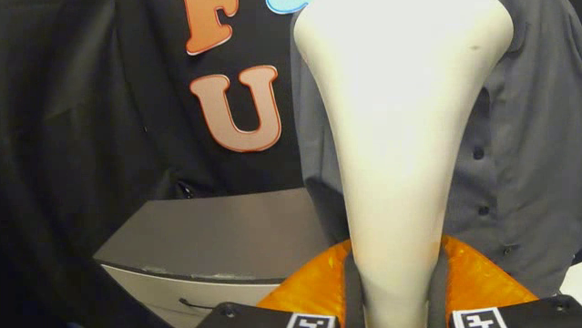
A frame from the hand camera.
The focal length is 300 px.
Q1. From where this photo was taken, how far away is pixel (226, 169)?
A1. about 1210 millimeters

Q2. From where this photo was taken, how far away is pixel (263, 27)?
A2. about 933 millimeters

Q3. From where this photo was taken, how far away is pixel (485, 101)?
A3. about 300 millimeters

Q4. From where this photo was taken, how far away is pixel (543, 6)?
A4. about 235 millimeters

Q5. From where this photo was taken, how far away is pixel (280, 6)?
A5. about 894 millimeters

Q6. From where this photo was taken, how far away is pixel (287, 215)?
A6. about 612 millimeters

